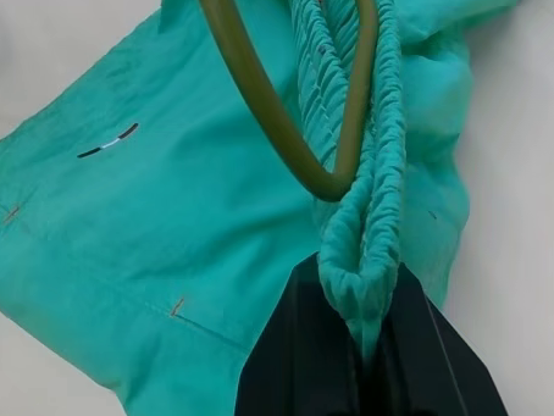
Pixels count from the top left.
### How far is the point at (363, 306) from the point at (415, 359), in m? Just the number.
0.009

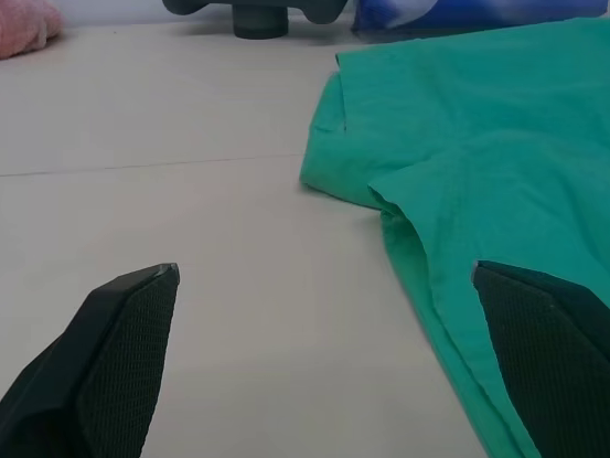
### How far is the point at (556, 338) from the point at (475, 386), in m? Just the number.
0.086

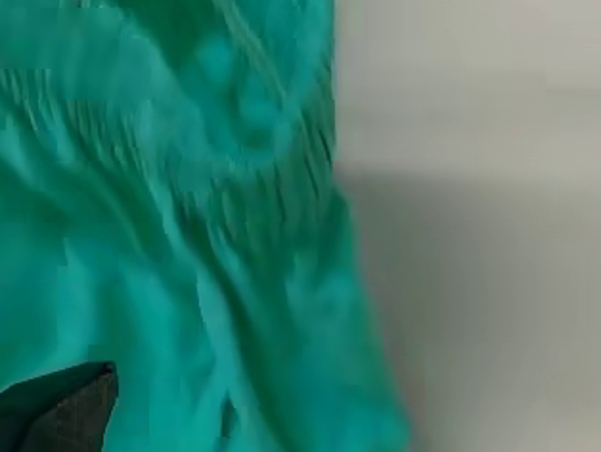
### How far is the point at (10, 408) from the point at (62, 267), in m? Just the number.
0.125

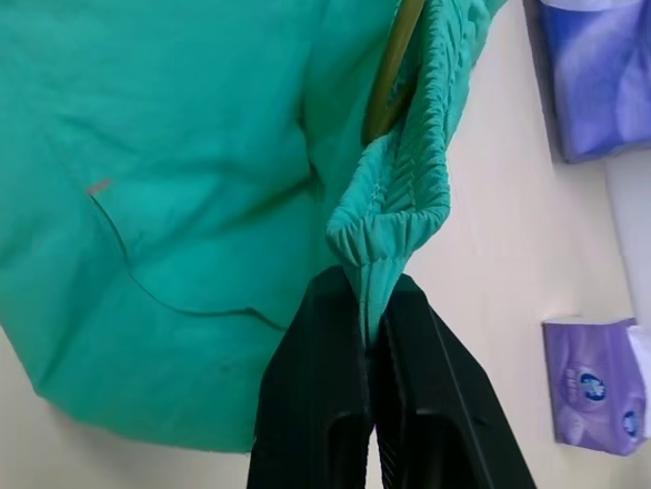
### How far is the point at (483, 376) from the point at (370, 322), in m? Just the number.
0.019

